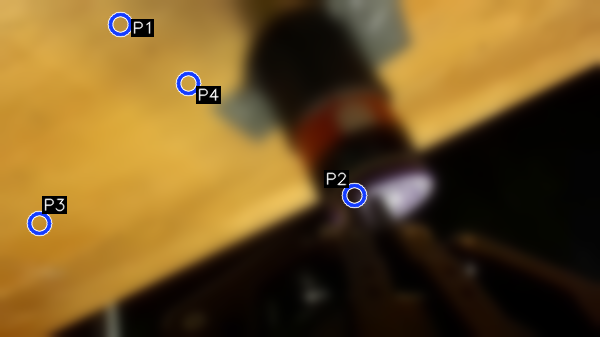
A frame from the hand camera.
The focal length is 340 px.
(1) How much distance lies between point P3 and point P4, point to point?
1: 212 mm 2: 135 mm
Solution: 1
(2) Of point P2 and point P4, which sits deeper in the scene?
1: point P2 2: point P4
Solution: 2
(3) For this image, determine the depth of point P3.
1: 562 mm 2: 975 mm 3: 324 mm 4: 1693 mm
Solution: 3
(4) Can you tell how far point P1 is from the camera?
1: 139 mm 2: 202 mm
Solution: 2
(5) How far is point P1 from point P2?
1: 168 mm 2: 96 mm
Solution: 1
